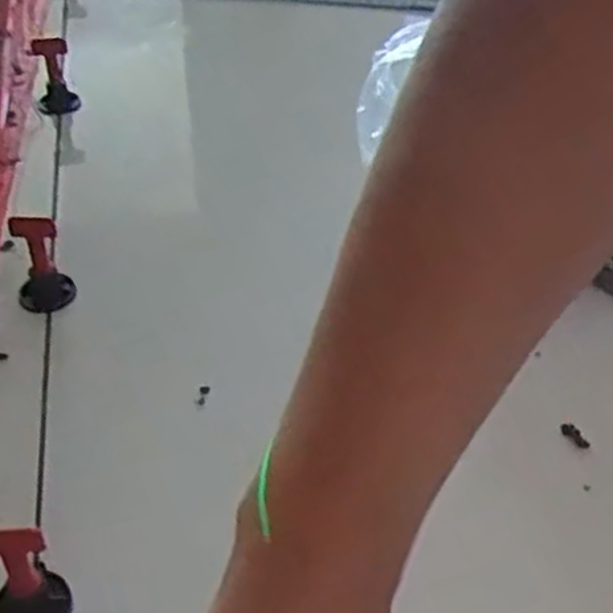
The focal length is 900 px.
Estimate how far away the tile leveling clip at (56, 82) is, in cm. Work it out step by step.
Edges: (48, 37), (60, 116)
Physical size ≈ 5.8 cm
Apparent size = sqrt((60 - 48)^2 + (116 - 37)^2) = 80 px
Depth = focal length * physical size / apparent size = 900 * 5.8 / 80 = 65.2 cm
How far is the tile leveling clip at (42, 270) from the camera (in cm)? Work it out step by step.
Edges: (35, 216), (50, 313)
Physical size ≈ 5.3 cm
Apparent size = sqrt((50 - 35)^2 + (313 - 216)^2) = 98 px
Depth = focal length * physical size / apparent size = 900 * 5.3 / 98 = 48.7 cm
